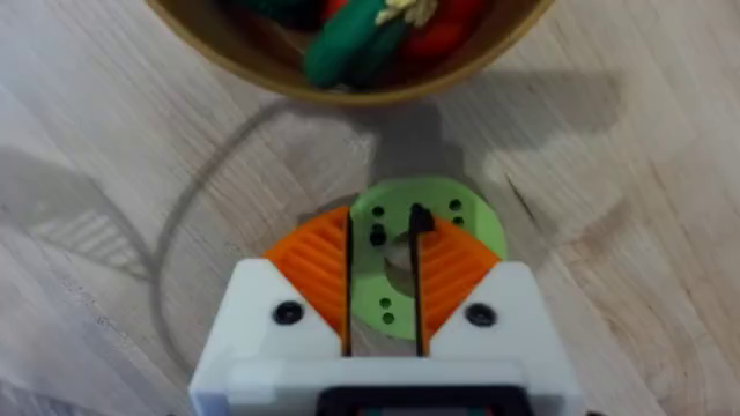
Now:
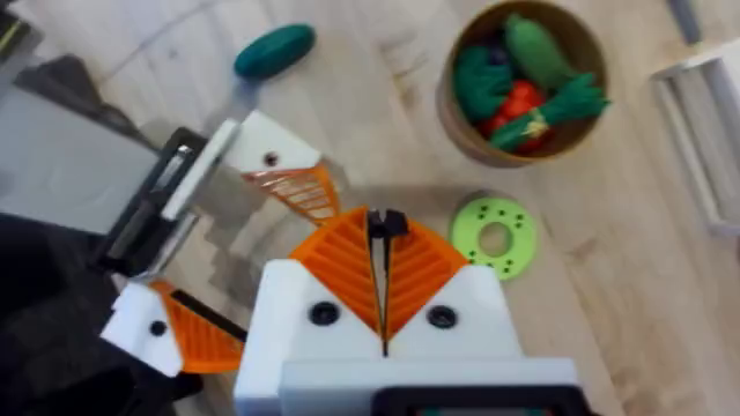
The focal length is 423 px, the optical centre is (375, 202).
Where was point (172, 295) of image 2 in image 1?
out of view
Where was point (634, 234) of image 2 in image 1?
[707, 175]
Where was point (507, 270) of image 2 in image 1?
hidden
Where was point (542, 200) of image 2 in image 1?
[505, 150]
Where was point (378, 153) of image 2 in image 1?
[151, 132]
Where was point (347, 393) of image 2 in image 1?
moved
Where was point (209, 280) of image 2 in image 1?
out of view
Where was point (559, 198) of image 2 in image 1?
[538, 138]
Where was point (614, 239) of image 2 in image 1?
[666, 196]
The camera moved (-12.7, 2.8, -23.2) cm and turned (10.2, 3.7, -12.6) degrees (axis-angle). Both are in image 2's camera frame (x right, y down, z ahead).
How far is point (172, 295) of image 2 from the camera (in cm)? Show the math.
Same point in image 1: out of view, so can't triangulate
Depth: about 27.4 cm
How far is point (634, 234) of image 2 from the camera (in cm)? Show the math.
Same point in image 1: (707, 175)
Lens distortion: small
Without the rotation = (707, 175) rotated by (-10.2, -3.7, 12.6) degrees = (661, 318)
Parallax in y = 318 - 234 = 84 px
Pixels from centre = 318 - 202 = 116 px
Depth = (focal length * move down - pixels from centre * move ahead) / parallax = (423 * 2.8 - 116 * (-23.2)) / 84 = (1184.4 - (-2691.2)) / 84 = 3875.6 / 84 = 46.1 cm
